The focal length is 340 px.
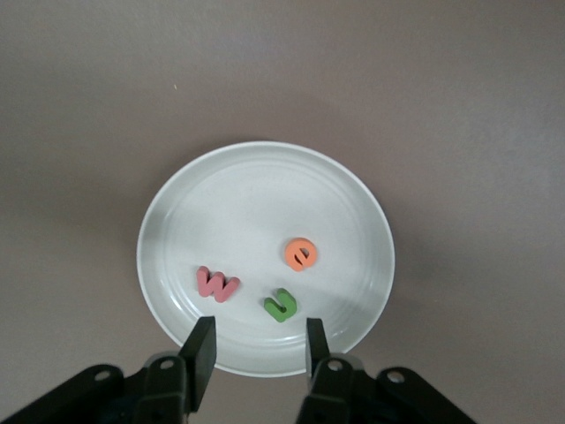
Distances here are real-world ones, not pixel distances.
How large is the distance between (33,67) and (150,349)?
0.823 feet

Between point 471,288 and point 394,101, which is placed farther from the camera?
point 471,288

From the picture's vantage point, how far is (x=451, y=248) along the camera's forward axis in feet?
0.938

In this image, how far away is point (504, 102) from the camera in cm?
25.3

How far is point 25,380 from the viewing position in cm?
32.8

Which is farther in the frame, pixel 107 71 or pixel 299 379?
pixel 299 379

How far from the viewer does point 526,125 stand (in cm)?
25.8

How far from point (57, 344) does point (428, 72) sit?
0.395 metres

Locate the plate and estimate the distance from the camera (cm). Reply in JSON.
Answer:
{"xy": [248, 203], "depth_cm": 27.0}

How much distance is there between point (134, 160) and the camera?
0.877 feet

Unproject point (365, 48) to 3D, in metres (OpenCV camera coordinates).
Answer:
(0.058, -0.118, 0.243)

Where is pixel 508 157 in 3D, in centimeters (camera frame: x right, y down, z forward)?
(17.5, -4.4, 26.5)

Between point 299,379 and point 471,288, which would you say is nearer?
point 471,288

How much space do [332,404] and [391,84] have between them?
226 millimetres

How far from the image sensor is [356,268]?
0.282 metres

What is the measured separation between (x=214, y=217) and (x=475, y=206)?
8.29 inches

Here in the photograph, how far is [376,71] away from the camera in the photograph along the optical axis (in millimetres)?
248

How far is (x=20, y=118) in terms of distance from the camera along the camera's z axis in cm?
25.9
